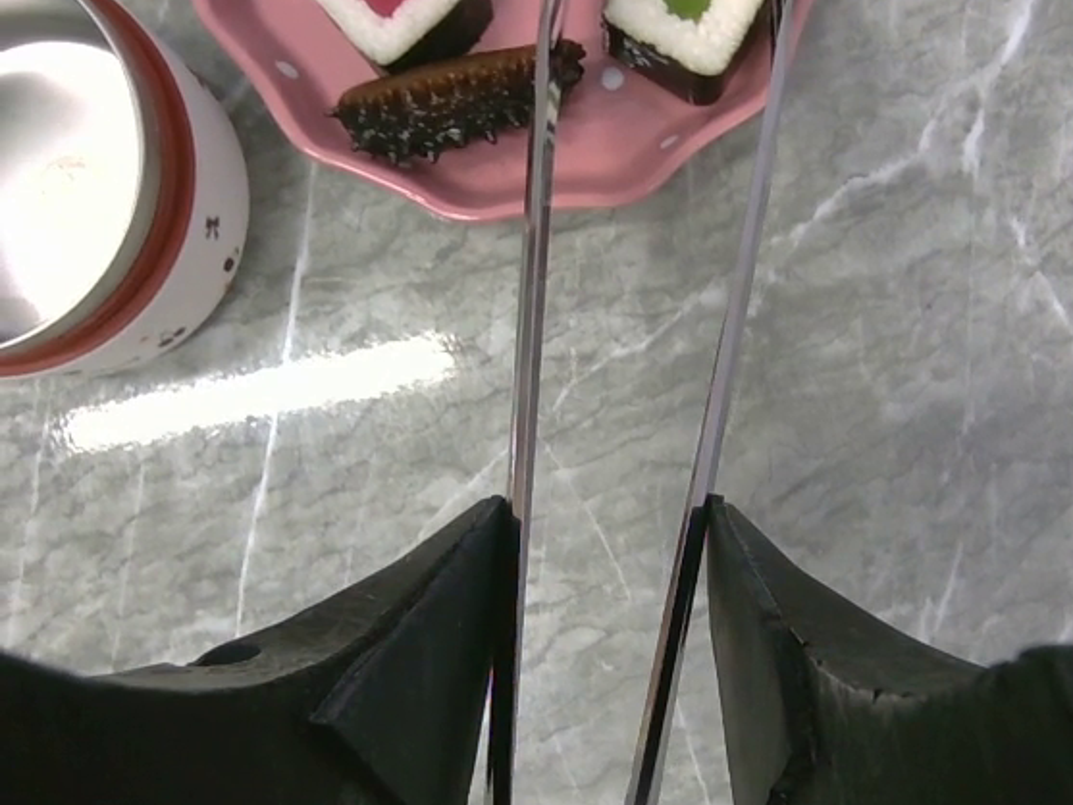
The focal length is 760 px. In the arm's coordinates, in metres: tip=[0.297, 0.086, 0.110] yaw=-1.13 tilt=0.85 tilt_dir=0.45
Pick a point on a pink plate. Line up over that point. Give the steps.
Pink plate: at (627, 135)
Where the gripper would land: (621, 471)
Gap right in the picture ≈ 0.001 m
Gap up in the picture ≈ 0.108 m
Picture right, in the arm's axes = (cos(yaw), sin(yaw)) = (cos(-1.13), sin(-1.13)) = (0.427, -0.904)
Picture up, in the arm's axes = (-sin(yaw), cos(yaw)) = (0.904, 0.427)
Move = gap right · picture right + gap up · picture up = 0.001 · (0.427, -0.904) + 0.108 · (0.904, 0.427) = (0.098, 0.045) m
Target = tip + move = (0.297, 0.086) + (0.098, 0.045) = (0.395, 0.131) m
Distance to move = √(0.098² + 0.045²) = 0.108 m
Lined up before moving (within 0.02 m)? 0.108 ≥ 0.02, so no
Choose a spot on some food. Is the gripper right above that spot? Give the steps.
Food: at (679, 25)
Where the gripper would land: (621, 471)
Gap right in the picture ≈ 0.017 m
Gap up in the picture ≈ 0.132 m
Picture right, in the arm's axes = (cos(yaw), sin(yaw)) = (cos(-1.13), sin(-1.13)) = (0.427, -0.904)
Picture up, in the arm's axes = (-sin(yaw), cos(yaw)) = (0.904, 0.427)
Move = gap right · picture right + gap up · picture up = 0.017 · (0.427, -0.904) + 0.132 · (0.904, 0.427) = (0.127, 0.041) m
Target = tip + move = (0.297, 0.086) + (0.127, 0.041) = (0.424, 0.127) m
Distance to move = √(0.127² + 0.041²) = 0.133 m
Lined up (within 0.02 m)? 0.133 ≥ 0.02, so no
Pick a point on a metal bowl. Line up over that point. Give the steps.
Metal bowl: at (79, 164)
Where the gripper would land: (621, 471)
Gap right in the picture ≈ -0.174 m
Gap up in the picture ≈ 0.099 m
Picture right, in the arm's axes = (cos(yaw), sin(yaw)) = (cos(-1.13), sin(-1.13)) = (0.427, -0.904)
Picture up, in the arm's axes = (-sin(yaw), cos(yaw)) = (0.904, 0.427)
Move = gap right · picture right + gap up · picture up = -0.174 · (0.427, -0.904) + 0.099 · (0.904, 0.427) = (0.015, 0.200) m
Target = tip + move = (0.297, 0.086) + (0.015, 0.200) = (0.312, 0.286) m
Distance to move = √(0.015² + 0.200²) = 0.201 m
Lined up before moving (within 0.02 m)? 0.201 ≥ 0.02, so no
